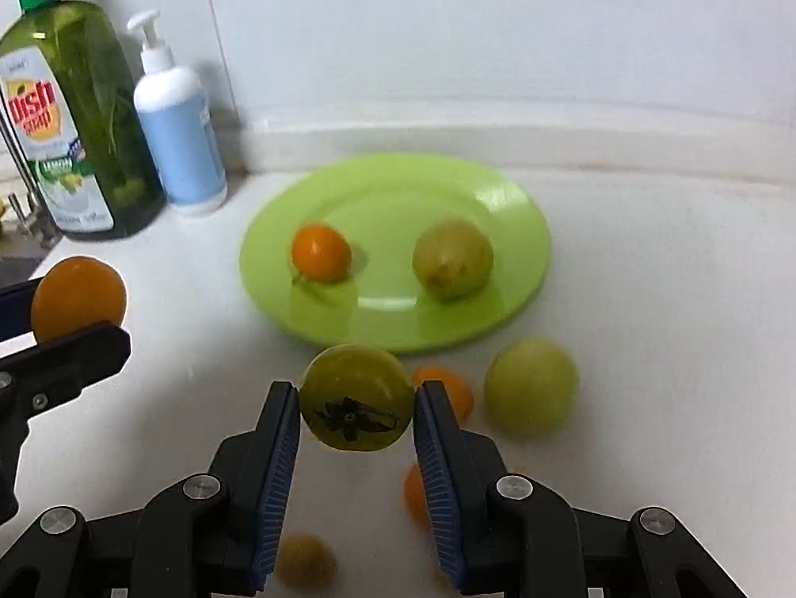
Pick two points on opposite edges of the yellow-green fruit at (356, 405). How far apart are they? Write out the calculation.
Actual size: about 2.7 cm
Edge pixels: (356, 345), (356, 451)
Size in pixels = 451 - 345 = 106 px
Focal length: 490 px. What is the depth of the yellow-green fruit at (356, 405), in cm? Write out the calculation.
Depth = focal length * actual size / size in pixels = 490 * 2.7 / 106 = 12.5 cm
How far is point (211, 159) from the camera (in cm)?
40.9
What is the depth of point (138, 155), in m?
0.40
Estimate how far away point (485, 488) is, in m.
0.08
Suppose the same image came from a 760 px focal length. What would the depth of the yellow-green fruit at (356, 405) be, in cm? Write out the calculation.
Depth = focal length * actual size / size in pixels = 760 * 2.7 / 106 = 19.4 cm
